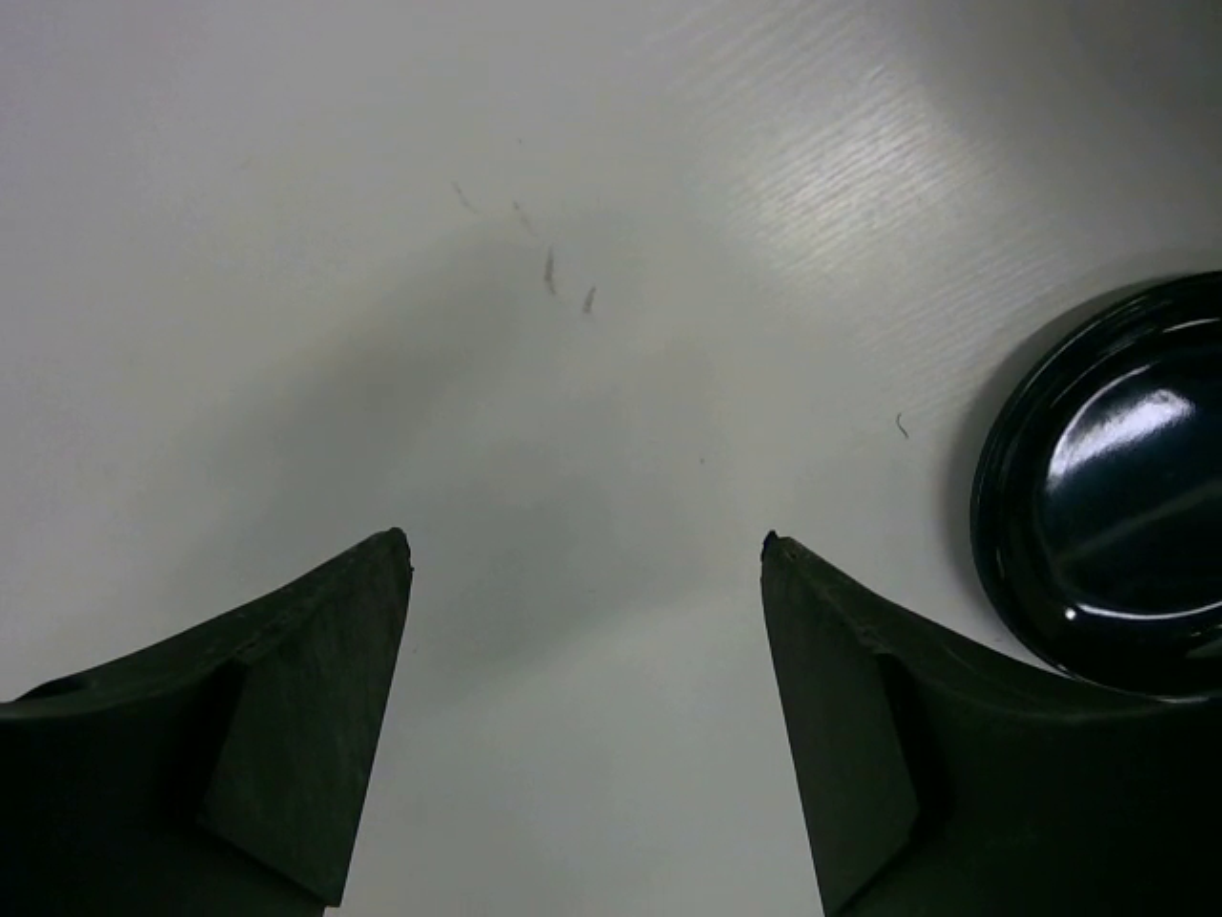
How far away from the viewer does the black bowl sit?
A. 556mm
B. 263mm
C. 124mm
B
